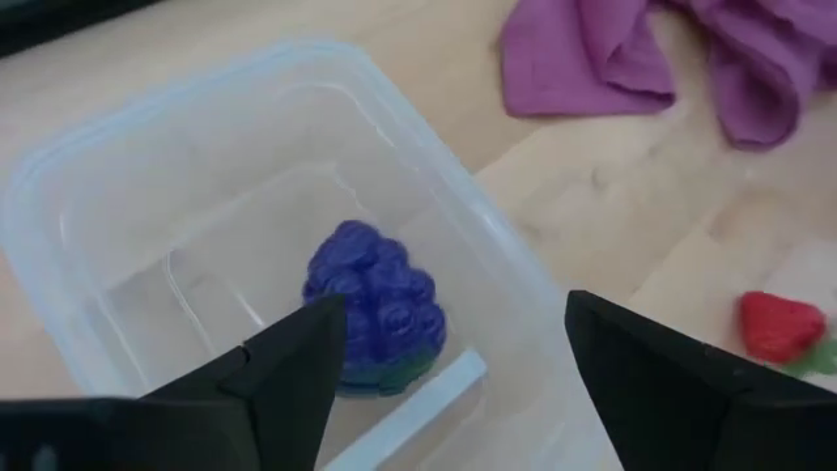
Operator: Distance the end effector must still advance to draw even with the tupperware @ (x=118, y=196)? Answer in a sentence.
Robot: Along the tool axis, the tupperware @ (x=118, y=196) sits beyond the tool tip by 7.0 cm.
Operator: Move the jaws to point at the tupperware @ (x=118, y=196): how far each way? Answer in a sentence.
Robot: Relative to where the gripper currently aims, the tupperware @ (x=118, y=196) lies 13.4 cm left and 1.3 cm up.
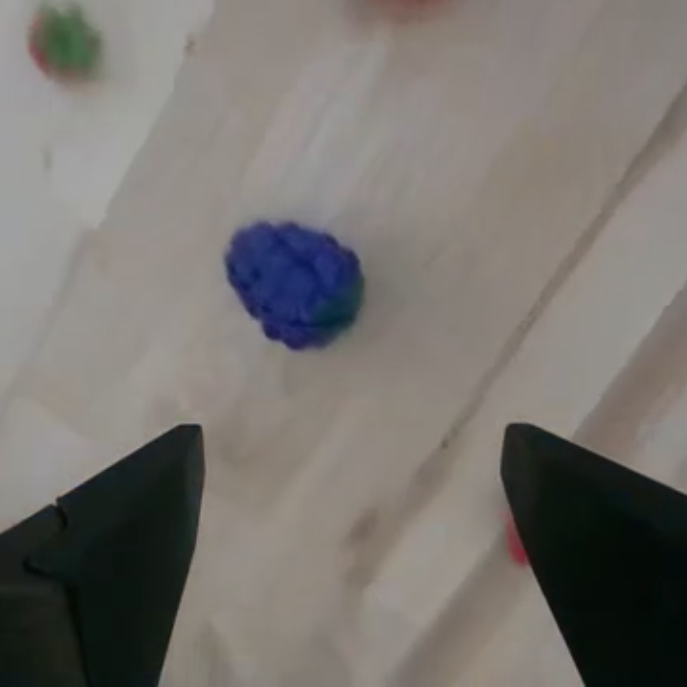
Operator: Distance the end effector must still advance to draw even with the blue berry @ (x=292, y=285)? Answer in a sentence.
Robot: Along the tool axis, the blue berry @ (x=292, y=285) sits beyond the tool tip by 13.7 cm.
